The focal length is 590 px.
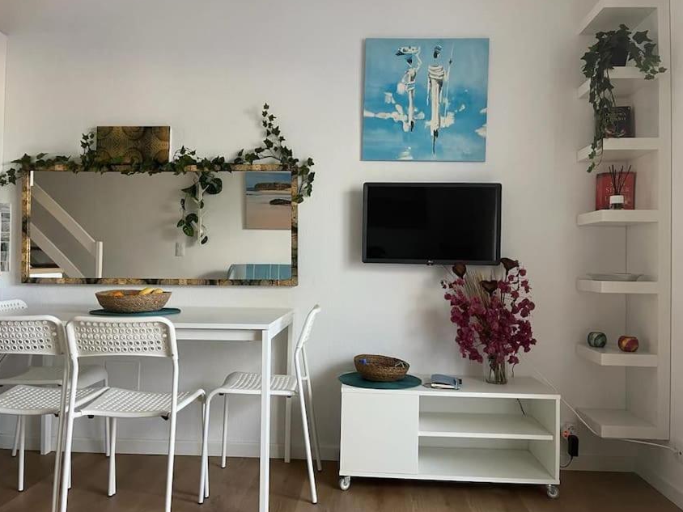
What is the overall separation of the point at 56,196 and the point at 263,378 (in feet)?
5.89

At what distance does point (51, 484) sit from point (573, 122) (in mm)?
3190

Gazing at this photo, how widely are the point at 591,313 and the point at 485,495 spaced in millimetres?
1110

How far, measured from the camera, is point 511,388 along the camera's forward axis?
2859mm

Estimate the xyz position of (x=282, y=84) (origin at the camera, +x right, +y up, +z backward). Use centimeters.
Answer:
(-32, 95, -326)

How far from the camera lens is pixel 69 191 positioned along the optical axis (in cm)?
330

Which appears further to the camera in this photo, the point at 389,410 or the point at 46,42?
the point at 46,42

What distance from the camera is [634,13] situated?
9.61 feet

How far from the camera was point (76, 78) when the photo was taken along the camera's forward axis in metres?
3.34

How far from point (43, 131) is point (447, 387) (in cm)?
262

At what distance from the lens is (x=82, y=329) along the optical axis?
2.22 meters

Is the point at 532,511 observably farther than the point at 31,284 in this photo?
No

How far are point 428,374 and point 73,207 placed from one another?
2172 millimetres

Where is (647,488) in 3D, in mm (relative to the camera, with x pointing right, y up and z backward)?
(1473, -1121, -2872)

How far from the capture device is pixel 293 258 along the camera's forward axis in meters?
3.21

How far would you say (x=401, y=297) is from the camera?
3.21 metres

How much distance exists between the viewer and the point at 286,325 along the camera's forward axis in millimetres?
2957

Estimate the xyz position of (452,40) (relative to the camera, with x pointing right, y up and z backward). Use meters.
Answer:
(0.60, 1.17, -3.20)

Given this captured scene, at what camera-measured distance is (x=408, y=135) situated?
319 centimetres

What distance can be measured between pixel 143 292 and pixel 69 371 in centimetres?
55

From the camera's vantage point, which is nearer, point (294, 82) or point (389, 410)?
point (389, 410)
